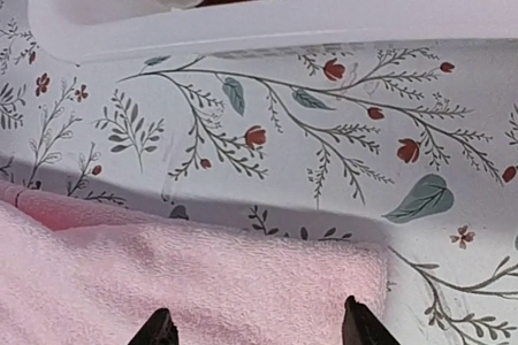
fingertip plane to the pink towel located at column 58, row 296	7.1 cm
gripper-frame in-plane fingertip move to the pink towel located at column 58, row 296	left: 11.6 cm and down: 8.6 cm
